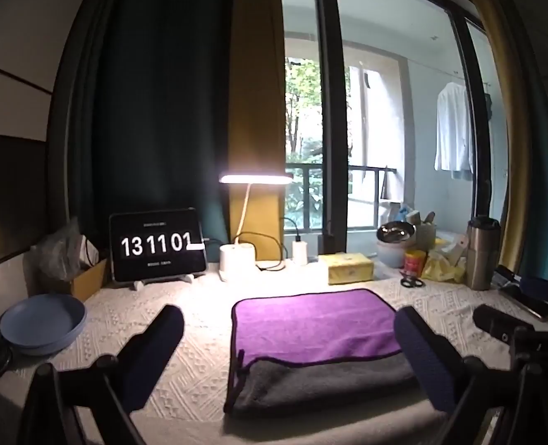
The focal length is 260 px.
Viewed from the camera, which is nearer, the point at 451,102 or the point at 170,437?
the point at 170,437

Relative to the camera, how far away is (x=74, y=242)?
16.73 inches

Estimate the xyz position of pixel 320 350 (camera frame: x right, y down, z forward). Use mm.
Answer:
(66, 184, 328)

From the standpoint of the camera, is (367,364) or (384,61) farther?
(384,61)

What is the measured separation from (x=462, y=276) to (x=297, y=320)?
0.429m

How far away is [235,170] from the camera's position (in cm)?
63.5

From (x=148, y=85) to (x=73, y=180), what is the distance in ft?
1.083

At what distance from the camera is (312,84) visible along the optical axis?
243.7 centimetres

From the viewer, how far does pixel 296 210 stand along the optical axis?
2.616 metres

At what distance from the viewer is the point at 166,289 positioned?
21.48 inches

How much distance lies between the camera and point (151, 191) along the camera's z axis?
0.639 metres

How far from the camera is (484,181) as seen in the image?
0.930 metres

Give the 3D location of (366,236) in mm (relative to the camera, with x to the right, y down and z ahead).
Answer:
(929, 131, 2438)

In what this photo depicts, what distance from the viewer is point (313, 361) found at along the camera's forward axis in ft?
0.950

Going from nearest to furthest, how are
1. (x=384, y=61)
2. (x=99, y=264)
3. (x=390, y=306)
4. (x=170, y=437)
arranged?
(x=170, y=437) < (x=390, y=306) < (x=99, y=264) < (x=384, y=61)

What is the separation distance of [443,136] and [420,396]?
2203 mm

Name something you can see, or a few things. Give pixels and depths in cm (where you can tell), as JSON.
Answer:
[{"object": "worktop", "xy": [163, 367]}, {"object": "towel", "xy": [313, 341], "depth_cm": 35.1}]

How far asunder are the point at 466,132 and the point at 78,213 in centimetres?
231.7
